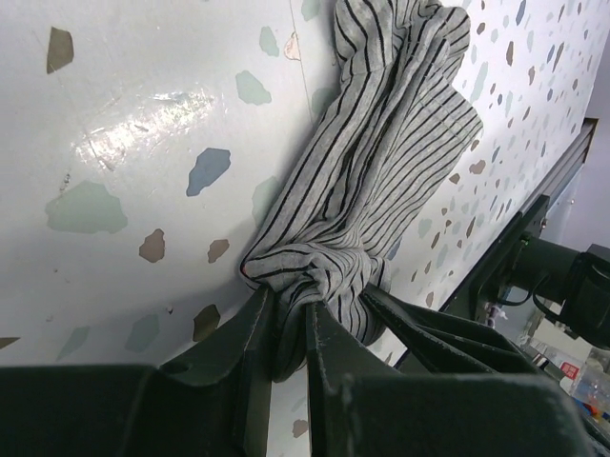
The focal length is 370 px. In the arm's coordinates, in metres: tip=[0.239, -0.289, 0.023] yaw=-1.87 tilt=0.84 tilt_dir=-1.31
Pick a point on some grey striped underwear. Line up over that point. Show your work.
Grey striped underwear: pixel (393, 135)
Spot straight below the gripper: (266, 277)
Gap right in the image: about 0.045 m
Gap up in the image: about 0.058 m
Image right, in the arm's axes = (cos(yaw), sin(yaw)) = (cos(-1.87), sin(-1.87)) = (-0.295, -0.956)
Image up, in the arm's axes = (-sin(yaw), cos(yaw)) = (0.956, -0.295)
Move = gap right * image right + gap up * image up = 0.045 * (-0.295, -0.956) + 0.058 * (0.956, -0.295) = (0.042, -0.060) m
Target = tip + move = (0.239, -0.289) + (0.042, -0.060) = (0.281, -0.349) m
Distance to move = sqrt(0.042^2 + (-0.060)^2) = 0.073 m
Already lined up (within 0.02 m)? 0.073 >= 0.02, so no
